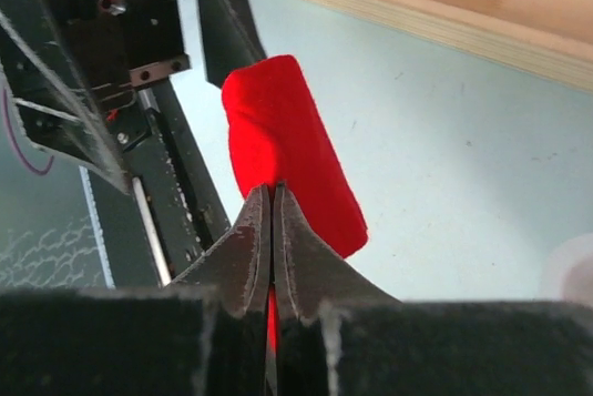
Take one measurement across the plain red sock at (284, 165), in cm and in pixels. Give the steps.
True size ≈ 3.5 cm
Edges: (238, 186), (331, 146)
Size in the image = √((331 - 238)² + (186 - 146)²) = 101 px
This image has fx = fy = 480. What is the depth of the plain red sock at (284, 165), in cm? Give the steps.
Distance = focal length · true size / size in the image = 480 · 3.5 / 101 = 16.6 cm
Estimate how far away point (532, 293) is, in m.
0.379
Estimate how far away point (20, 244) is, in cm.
63.8
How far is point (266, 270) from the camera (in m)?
0.085
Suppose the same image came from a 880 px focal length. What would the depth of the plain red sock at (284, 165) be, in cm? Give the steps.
Distance = focal length · true size / size in the image = 880 · 3.5 / 101 = 30.5 cm
